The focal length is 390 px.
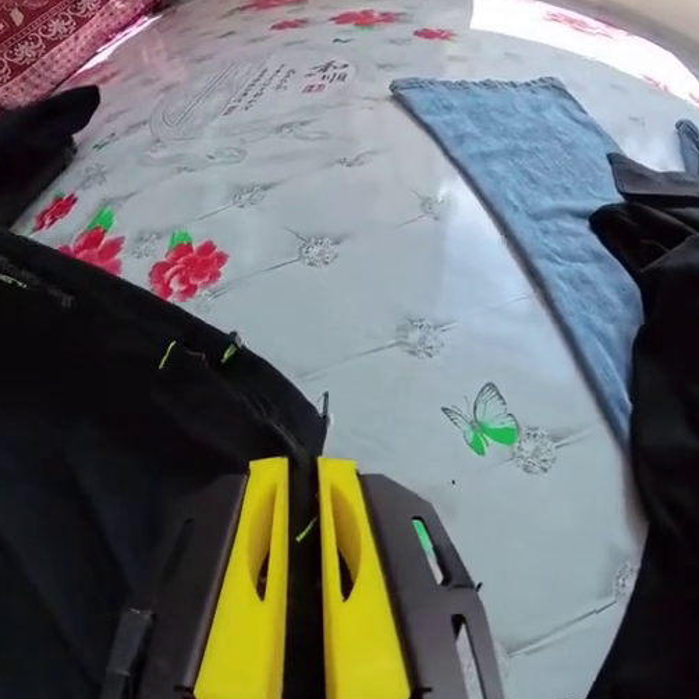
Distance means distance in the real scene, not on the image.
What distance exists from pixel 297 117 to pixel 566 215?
38.8 cm

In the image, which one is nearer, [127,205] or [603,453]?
[603,453]

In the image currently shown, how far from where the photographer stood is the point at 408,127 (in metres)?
0.514

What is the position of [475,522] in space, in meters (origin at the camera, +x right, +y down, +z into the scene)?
(0.096, 0.120, 0.261)

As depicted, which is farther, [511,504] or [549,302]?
[549,302]

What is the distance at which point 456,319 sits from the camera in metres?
0.350

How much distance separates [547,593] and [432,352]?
0.689 ft

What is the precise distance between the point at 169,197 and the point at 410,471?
46.5cm

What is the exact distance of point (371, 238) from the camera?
0.407 meters

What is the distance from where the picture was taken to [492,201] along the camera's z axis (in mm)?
419

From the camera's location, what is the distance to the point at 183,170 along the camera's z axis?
1.713ft

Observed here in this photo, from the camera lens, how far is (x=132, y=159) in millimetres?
574

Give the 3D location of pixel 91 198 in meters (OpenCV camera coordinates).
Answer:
(-0.391, -0.271, 0.538)

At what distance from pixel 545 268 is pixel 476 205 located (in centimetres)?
10.6

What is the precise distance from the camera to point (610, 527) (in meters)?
0.252

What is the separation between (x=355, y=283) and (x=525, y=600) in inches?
11.93

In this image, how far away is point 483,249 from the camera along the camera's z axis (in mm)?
390

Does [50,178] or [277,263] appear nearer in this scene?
[277,263]

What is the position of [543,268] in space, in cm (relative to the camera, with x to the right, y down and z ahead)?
(18.7, -8.7, 36.7)

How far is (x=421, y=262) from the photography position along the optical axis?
1.267 ft

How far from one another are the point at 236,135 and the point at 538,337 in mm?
495
